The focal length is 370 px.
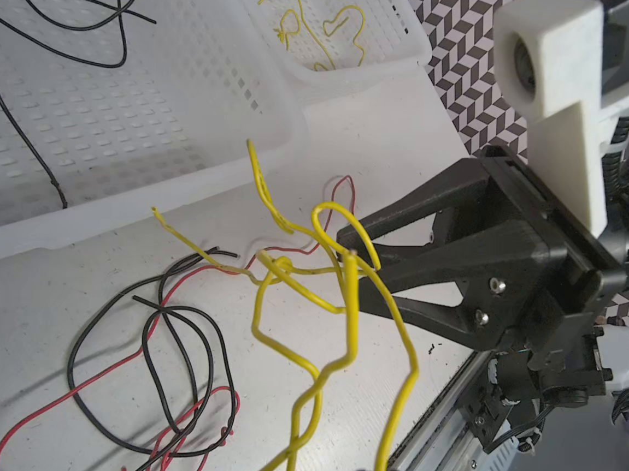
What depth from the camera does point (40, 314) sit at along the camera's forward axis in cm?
28.9

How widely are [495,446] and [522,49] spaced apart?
458 millimetres

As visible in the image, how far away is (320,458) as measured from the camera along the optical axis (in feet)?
1.097

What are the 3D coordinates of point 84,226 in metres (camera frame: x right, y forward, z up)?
(-0.129, 0.234, 0.002)

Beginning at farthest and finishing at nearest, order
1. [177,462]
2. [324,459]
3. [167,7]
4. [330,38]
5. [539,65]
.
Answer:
[330,38] > [167,7] > [324,459] > [177,462] > [539,65]

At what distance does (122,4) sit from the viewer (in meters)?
0.412

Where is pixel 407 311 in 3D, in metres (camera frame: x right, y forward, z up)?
(0.044, 0.161, -0.033)

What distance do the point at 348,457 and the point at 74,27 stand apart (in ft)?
1.513

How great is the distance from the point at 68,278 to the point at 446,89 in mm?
677

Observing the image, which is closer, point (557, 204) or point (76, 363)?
point (557, 204)

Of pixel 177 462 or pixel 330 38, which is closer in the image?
pixel 177 462

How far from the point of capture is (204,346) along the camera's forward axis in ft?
1.089

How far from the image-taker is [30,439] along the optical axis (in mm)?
256

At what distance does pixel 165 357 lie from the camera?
0.314 meters

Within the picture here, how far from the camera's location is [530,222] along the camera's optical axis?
0.141 meters

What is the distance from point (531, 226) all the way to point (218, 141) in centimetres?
31.2

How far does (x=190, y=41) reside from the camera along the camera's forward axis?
14.67 inches
